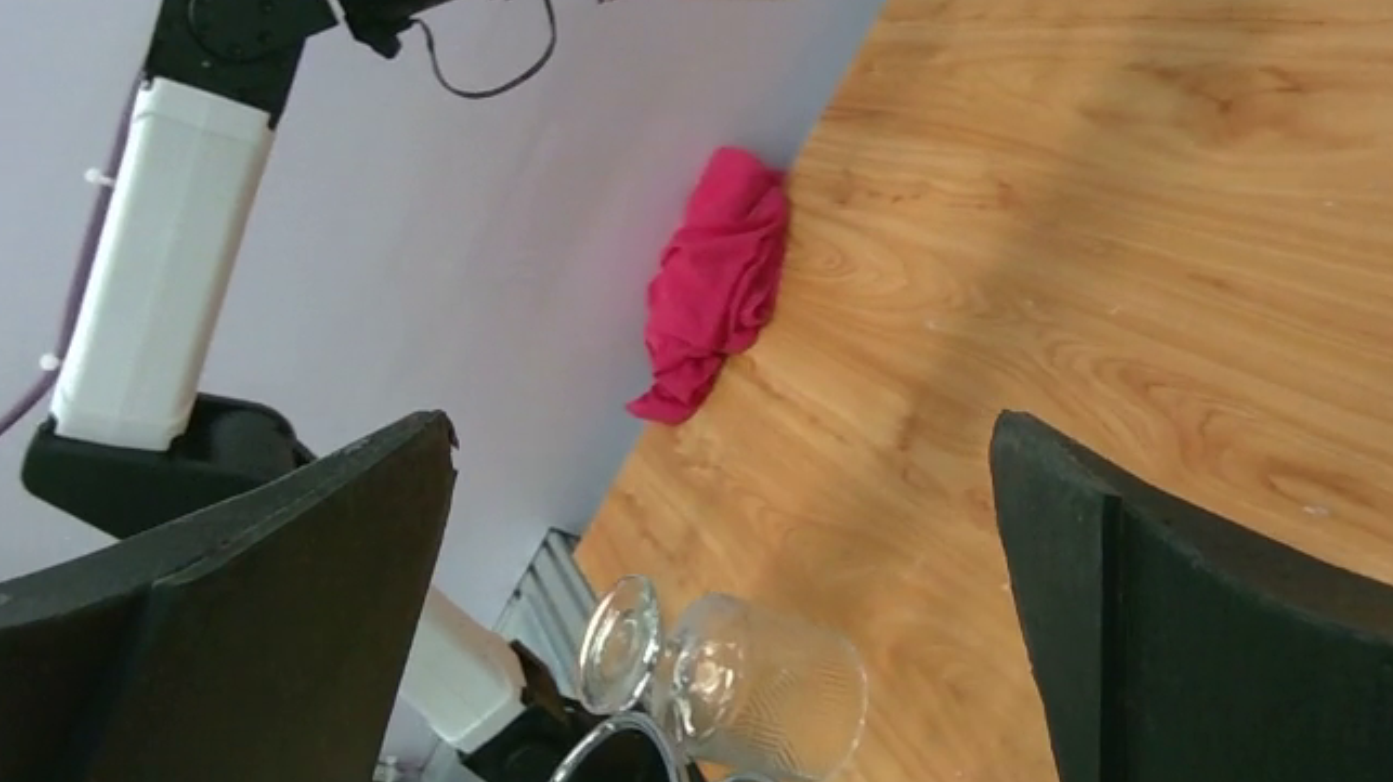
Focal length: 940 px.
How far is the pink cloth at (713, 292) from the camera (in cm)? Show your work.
Real size ≈ 25.8 cm
Opposite edges: (662, 421), (764, 166)
Size in pixels = √((764 - 662)² + (421 - 166)²) = 275 px
Depth = focal length · real size / size in pixels = 940 · 25.8 / 275 = 88.2 cm
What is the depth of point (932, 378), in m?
0.65
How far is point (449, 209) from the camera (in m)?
0.83
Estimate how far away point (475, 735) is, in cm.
59.8
